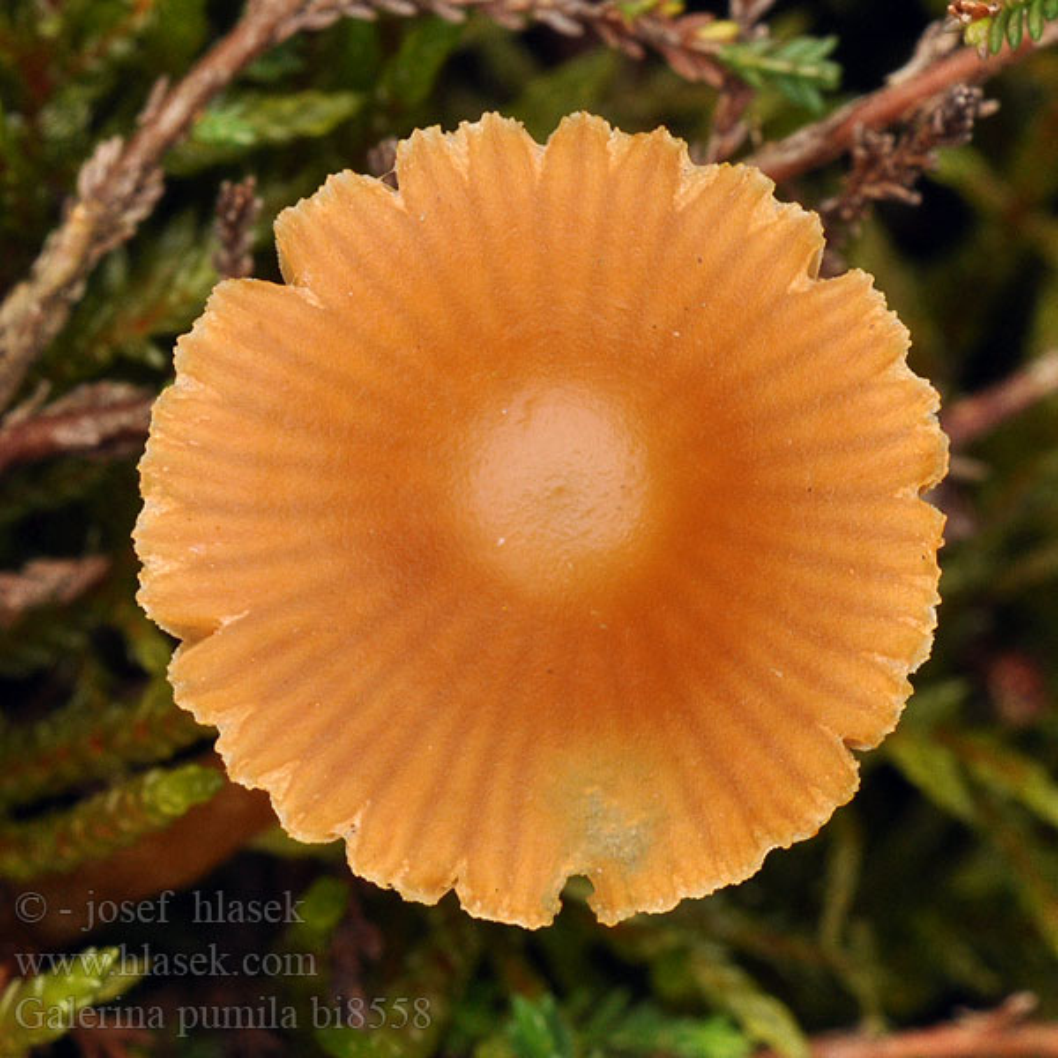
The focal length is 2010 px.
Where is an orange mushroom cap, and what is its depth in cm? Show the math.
Location: (545, 524)
Endpoints: (150, 447), (933, 595)
Size in the image = √((933 − 150)² + (595 − 447)²) = 797 px
Actual size ≈ 1.9 cm
Distance from the camera = focal length × actual size ÷ size in the image = 2010 × 1.9 ÷ 797 = 4.8 cm
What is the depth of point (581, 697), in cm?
4.9
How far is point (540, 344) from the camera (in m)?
0.049
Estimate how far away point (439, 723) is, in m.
0.049
